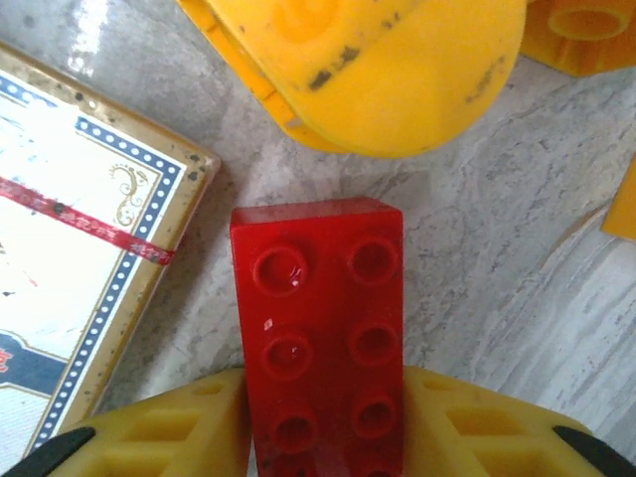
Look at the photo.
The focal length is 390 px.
Seen from the camera, the red brick at pixel (318,298) lies at a depth of 7 centimeters.
The marbled tabletop at pixel (497,248) has a depth from the camera of 10 centimeters.
The nearer to the camera, of the spot at pixel (467,151) and the spot at pixel (72,263), is the spot at pixel (72,263).
The segment joining the card box at pixel (79,248) and the red brick at pixel (318,298) has a length of 4 centimeters.
The camera is separated from the card box at pixel (79,248) by 6 centimeters.
Of the two, the spot at pixel (455,280) and the spot at pixel (250,266), the farther is the spot at pixel (455,280).
A straight line from the marbled tabletop at pixel (497,248) to the spot at pixel (467,151) would be 3 centimeters long.
The spot at pixel (76,277) has a depth from the camera of 6 centimeters.
